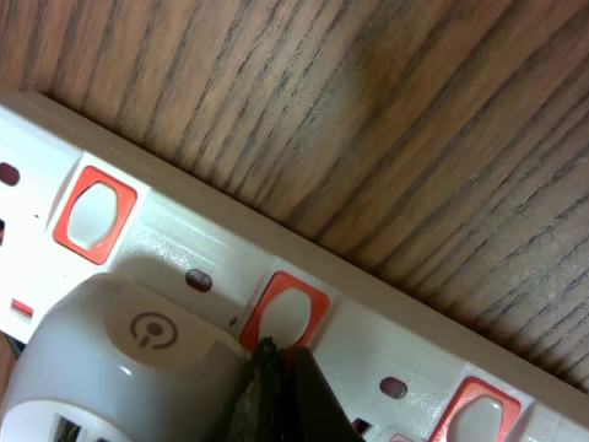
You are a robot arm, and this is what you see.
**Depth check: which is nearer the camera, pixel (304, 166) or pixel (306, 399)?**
Pixel (306, 399)

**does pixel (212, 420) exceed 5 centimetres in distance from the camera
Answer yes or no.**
Yes

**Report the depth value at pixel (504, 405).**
Approx. 9.8 centimetres

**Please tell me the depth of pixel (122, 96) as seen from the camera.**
Approx. 11.0 centimetres

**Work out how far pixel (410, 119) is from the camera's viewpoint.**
Approx. 9.8 centimetres

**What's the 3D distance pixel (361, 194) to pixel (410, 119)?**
Approx. 2.3 centimetres

